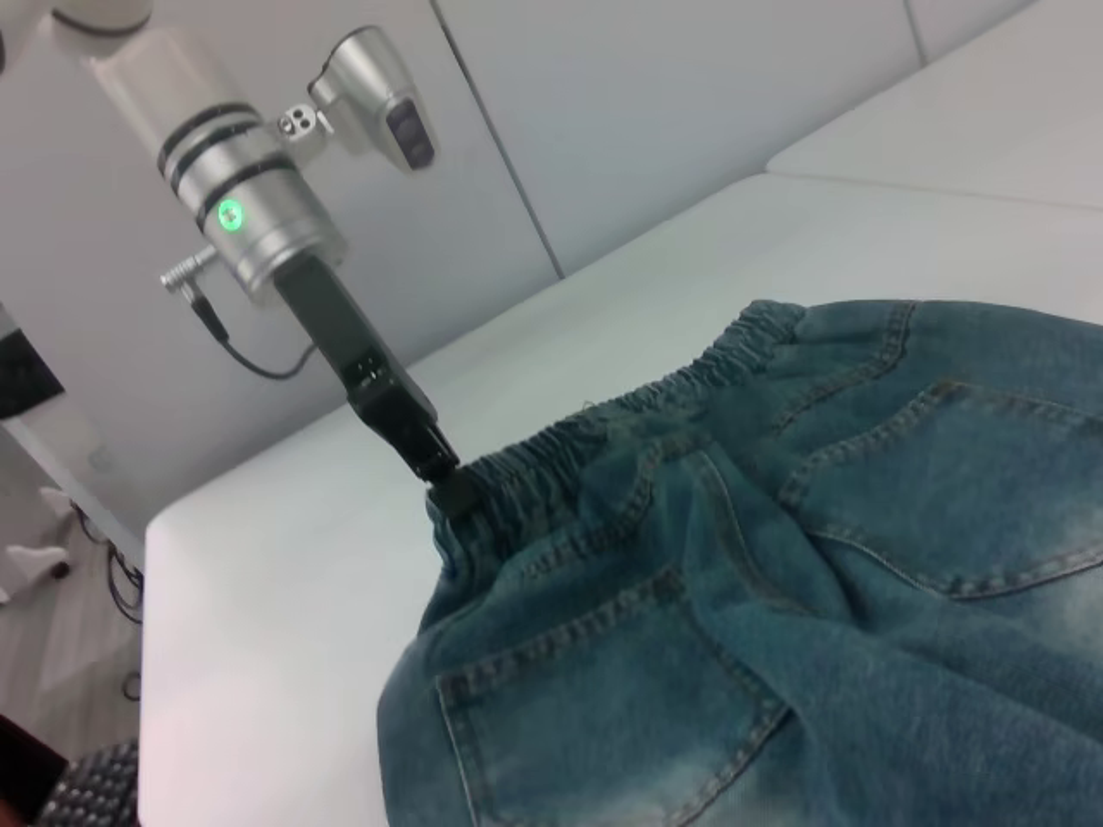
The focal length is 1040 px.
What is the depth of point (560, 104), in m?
0.87
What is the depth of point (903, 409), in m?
0.47
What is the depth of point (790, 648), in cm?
34.6
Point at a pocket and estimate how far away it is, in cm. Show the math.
Position in the image: (614, 719)
Opposite edges: (467, 796), (738, 666)
Span in pixels = sqrt((738 - 467)^2 + (796 - 666)^2) = 301 px
True span: about 11.0 cm
Depth = focal length * true span / span in pixels = 1040 * 11.0 / 301 = 38.0 cm
